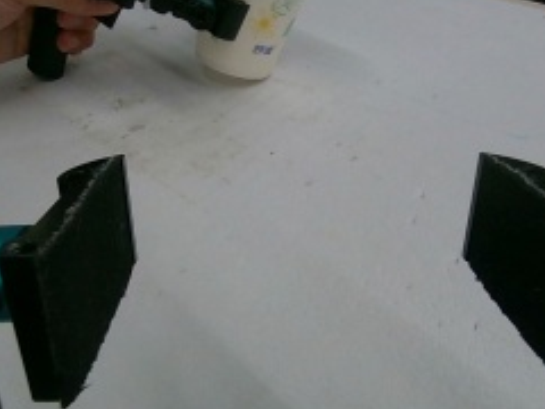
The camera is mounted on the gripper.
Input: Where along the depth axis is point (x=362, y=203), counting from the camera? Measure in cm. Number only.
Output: 24.1
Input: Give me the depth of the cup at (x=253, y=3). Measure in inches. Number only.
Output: 11.4
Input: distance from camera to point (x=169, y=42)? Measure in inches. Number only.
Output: 14.8
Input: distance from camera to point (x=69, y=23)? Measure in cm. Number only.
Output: 29.6
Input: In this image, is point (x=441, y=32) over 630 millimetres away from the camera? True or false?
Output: false
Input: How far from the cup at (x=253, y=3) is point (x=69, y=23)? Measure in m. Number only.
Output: 0.112
